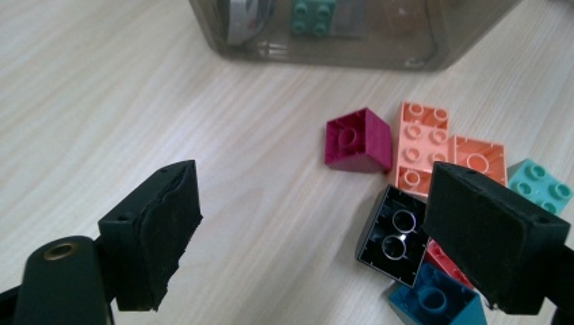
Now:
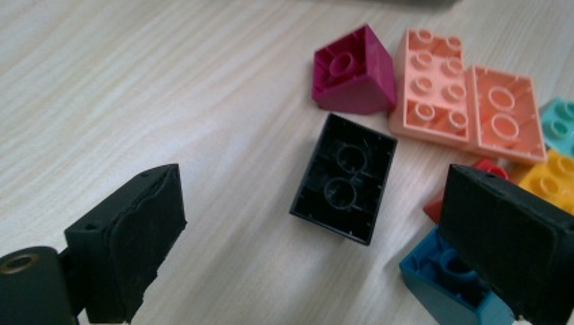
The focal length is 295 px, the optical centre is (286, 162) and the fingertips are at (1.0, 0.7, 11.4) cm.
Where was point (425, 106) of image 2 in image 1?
[412, 173]
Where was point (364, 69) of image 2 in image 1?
[364, 147]
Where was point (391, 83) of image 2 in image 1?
[388, 150]
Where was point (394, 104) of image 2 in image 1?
[389, 168]
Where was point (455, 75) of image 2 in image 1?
[440, 143]
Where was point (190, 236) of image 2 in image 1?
[235, 273]
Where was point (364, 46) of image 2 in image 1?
[365, 126]
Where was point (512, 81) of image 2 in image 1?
[487, 148]
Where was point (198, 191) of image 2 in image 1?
[240, 238]
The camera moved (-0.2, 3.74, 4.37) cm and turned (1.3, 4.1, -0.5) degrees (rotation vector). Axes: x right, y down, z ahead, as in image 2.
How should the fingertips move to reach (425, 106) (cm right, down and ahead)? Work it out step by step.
In image 1: (412, 173)
Lens distortion: small
With the camera's turn undone = (412, 173) rotated by (-1.3, -4.1, 0.5) degrees = (388, 180)
Disparity in y = 180 - 106 = 74 px
Pixels from centre = 180 - 162 = 18 px
Depth = (focal length × move down - pixels from centre × move ahead) / disparity = (295 × 3.74 - 18 × 4.37) / 74 = (1103.3 - 78.66) / 74 = 1024.64 / 74 = 13.8 cm
Right of the camera = (x - centre x) × depth / focal length = (425 - 286) × 13.8 / 295 = 6.5 cm
Down from the camera = (y - centre y) × depth / focal length = (106 - 162) × 13.8 / 295 = -2.6 cm
Offset = (right, down, depth) - fingertips = (6.5, -2.6, 13.8) - (1.0, 0.7, 11.4) = (5.5, -3.3, 2.4) cm
Between the fingers? no
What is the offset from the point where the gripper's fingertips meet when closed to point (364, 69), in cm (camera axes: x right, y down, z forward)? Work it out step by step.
In image 1: (364, 147)
Lens distortion: small
With the camera's turn undone = (364, 147) rotated by (-1.3, -4.1, 0.5) degrees = (342, 154)
Disparity in y = 154 - 69 = 85 px
Pixels from centre = 154 - 162 = -8 px
Depth = (focal length × move down - pixels from centre × move ahead) / disparity = (295 × 3.74 - (-8) × 4.37) / 85 = (1103.3 - (-34.96)) / 85 = 1138.26 / 85 = 13.4 cm
Right of the camera = (x - centre x) × depth / focal length = (364 - 286) × 13.4 / 295 = 3.5 cm
Down from the camera = (y - centre y) × depth / focal length = (69 - 162) × 13.4 / 295 = -4.2 cm
Offset = (right, down, depth) - fingertips = (3.5, -4.2, 13.4) - (1.0, 0.7, 11.4) = (2.5, -4.9, 2.0) cm
Between the fingers? no
